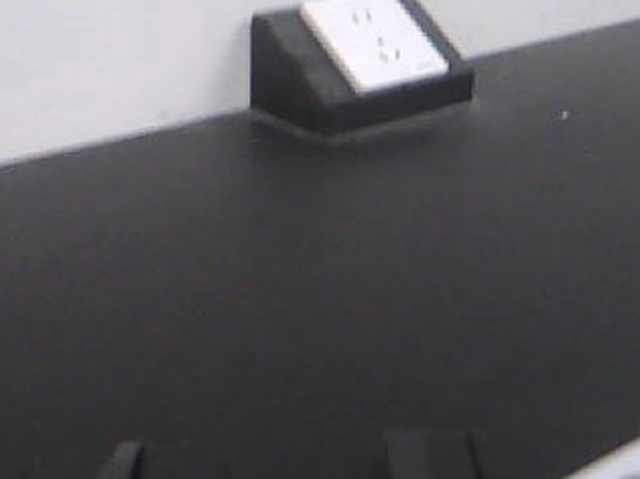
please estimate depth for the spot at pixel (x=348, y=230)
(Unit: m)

0.564 metres

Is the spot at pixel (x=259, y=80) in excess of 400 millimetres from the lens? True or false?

True

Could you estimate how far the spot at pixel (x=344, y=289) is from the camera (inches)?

19.7 inches

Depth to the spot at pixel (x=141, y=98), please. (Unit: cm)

68.5 centimetres

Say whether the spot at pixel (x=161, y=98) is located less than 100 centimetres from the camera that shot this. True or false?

True

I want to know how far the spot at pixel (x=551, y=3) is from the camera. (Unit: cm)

92.4 centimetres

